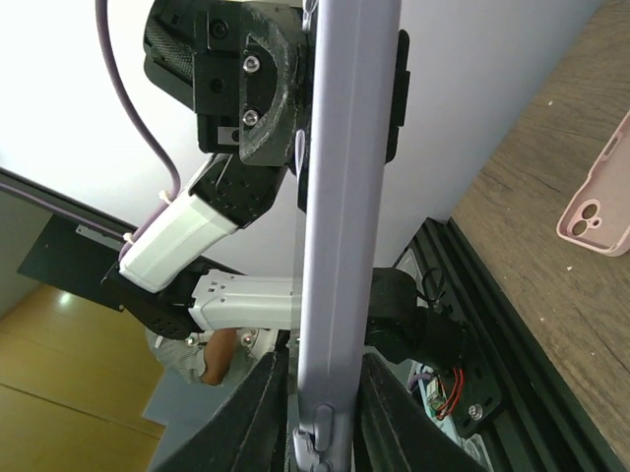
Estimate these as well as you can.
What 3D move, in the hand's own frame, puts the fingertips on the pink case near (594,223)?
257mm to the right, then 68mm down, then 258mm forward
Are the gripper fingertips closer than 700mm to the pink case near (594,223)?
Yes
